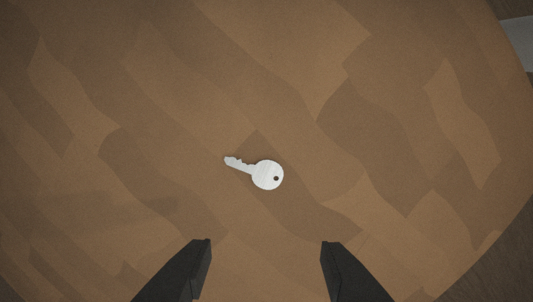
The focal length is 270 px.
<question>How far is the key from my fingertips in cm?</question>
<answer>Approximately 9.1cm.</answer>
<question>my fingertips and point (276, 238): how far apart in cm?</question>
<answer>Approximately 10.8cm.</answer>
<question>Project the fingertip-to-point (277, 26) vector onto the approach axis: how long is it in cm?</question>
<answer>Approximately 9.1cm.</answer>
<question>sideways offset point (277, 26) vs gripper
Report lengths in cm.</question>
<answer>Right by 0.7cm.</answer>
